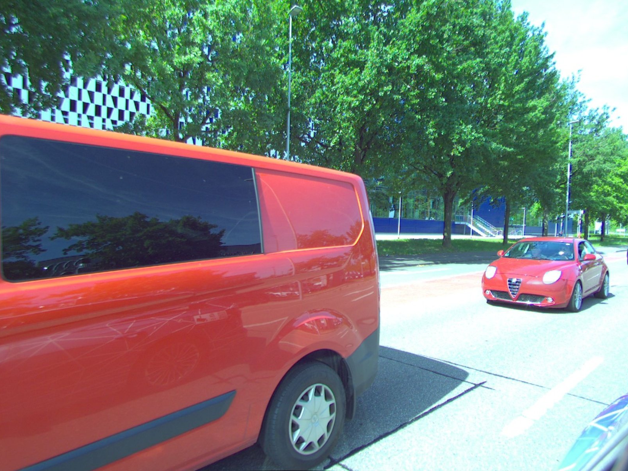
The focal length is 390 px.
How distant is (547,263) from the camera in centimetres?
797

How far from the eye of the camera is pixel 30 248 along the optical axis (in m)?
1.58

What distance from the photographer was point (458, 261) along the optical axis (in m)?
20.4

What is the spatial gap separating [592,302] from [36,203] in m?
10.3

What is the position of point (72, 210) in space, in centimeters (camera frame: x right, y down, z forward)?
(-106, -11, 163)

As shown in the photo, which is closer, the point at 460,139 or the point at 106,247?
the point at 106,247

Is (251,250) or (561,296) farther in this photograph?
(561,296)

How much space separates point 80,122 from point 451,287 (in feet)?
34.7

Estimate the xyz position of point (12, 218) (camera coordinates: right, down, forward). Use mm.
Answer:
(-1179, -63, 1451)

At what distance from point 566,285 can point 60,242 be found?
8456 mm

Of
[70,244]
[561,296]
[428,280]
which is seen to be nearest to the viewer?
[70,244]

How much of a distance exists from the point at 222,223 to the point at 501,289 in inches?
297

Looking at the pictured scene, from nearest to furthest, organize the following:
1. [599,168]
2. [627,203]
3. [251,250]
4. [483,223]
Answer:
[251,250]
[599,168]
[627,203]
[483,223]

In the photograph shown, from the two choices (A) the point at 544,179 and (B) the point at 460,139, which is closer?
(B) the point at 460,139

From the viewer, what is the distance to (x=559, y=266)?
312 inches

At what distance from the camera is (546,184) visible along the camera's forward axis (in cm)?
3483

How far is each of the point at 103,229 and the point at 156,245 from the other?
25 cm

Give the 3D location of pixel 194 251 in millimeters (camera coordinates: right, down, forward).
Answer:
(-592, 75, 1882)

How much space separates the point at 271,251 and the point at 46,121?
125cm

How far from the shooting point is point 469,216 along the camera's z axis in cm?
5610

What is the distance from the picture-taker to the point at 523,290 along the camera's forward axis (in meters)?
7.90

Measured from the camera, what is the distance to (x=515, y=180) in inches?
1237

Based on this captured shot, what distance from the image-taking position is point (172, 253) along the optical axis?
6.12ft
